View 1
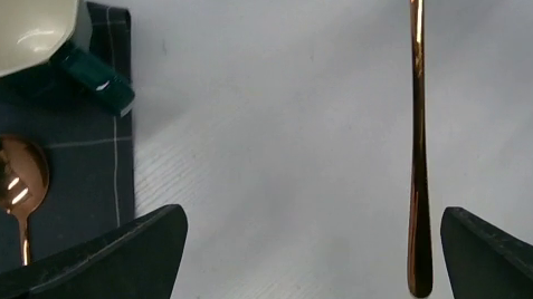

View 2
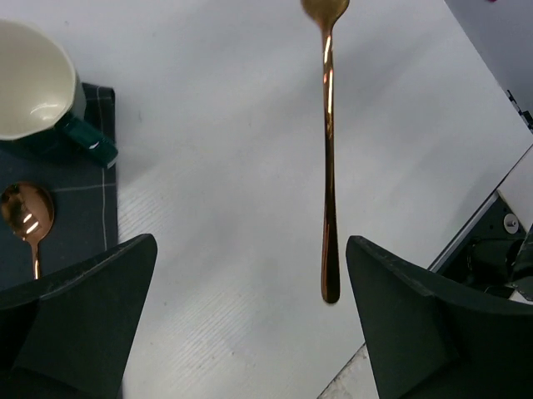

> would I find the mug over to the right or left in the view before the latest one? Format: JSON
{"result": "left"}
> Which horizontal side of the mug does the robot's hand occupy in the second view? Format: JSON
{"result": "right"}
